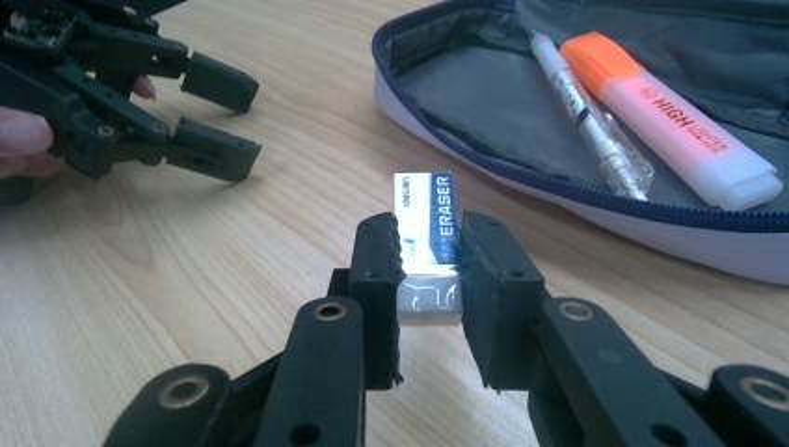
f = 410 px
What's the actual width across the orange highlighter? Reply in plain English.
1.0 inches
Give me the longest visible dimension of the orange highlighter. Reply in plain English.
Estimated 4.7 inches.
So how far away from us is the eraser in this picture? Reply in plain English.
Approximately 3.9 inches.
